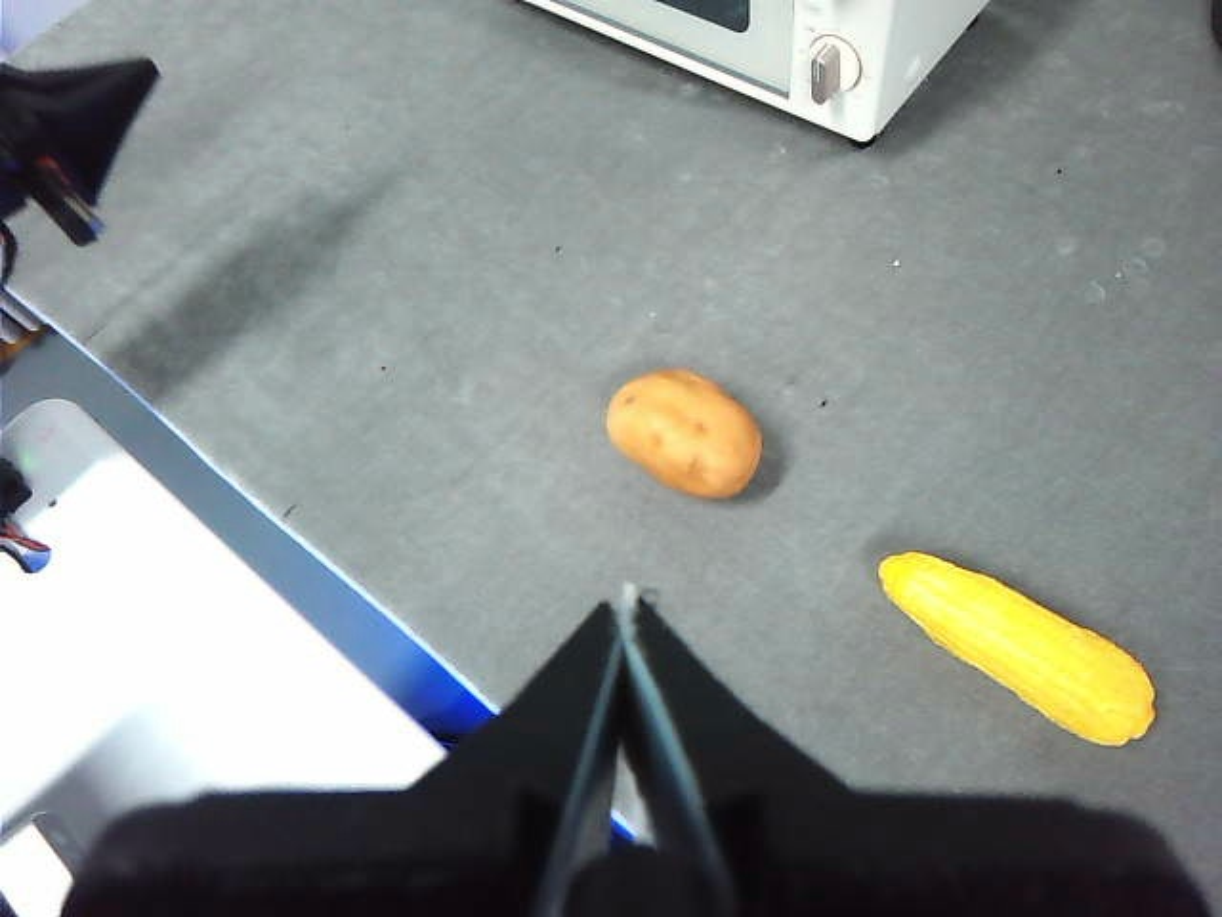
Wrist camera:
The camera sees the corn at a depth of 40.0 centimetres.
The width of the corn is 4.3 centimetres.
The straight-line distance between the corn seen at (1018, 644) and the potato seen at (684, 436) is 18.9 centimetres.
